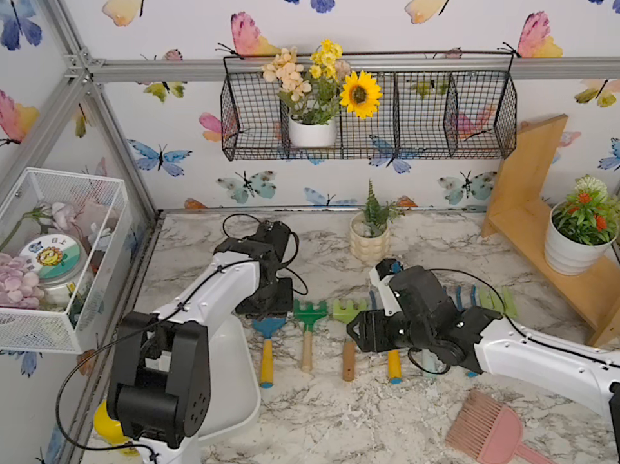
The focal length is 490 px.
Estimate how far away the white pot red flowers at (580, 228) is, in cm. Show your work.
Physical size ≈ 18.3 cm
Edges: (553, 268), (607, 189)
Size in the image = √((607 - 553)² + (268 - 189)²) = 96 px
Distance = focal length · physical size / size in the image = 490 · 18.3 / 96 = 93.4 cm
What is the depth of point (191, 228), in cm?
119.6
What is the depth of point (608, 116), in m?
1.040
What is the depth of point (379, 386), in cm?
94.2
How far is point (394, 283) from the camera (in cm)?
69.8
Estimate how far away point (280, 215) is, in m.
1.240
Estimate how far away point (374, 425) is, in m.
0.891
